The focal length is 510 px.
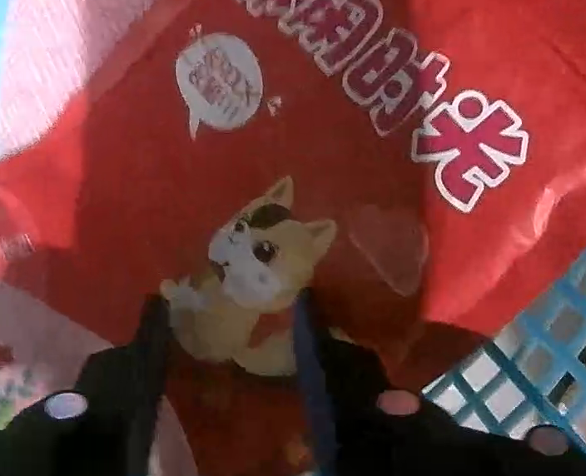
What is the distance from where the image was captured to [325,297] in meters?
0.12

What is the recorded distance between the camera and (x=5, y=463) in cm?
5.6

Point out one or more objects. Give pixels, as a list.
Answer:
- red snack bag (358,101)

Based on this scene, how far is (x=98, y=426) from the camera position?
70mm

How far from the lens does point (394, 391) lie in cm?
8.4

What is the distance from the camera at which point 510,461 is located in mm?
67

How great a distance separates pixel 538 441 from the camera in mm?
71

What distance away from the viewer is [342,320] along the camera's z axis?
11.9 centimetres

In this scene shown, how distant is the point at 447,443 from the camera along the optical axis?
0.07 metres
